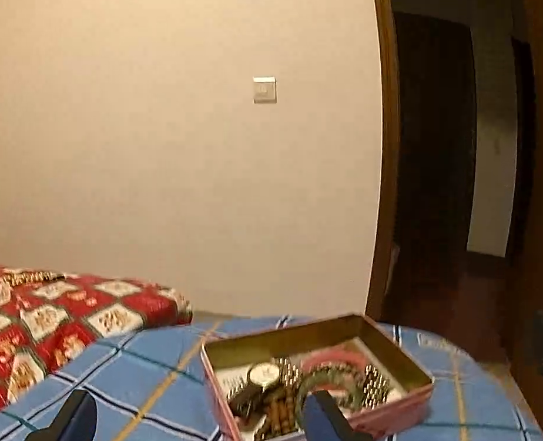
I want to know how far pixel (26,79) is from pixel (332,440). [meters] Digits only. 2.0
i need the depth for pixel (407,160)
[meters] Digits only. 2.8
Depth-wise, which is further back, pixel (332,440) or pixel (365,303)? pixel (365,303)
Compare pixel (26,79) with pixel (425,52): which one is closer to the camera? pixel (26,79)
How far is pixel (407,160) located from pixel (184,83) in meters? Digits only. 2.0
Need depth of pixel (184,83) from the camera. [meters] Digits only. 1.4
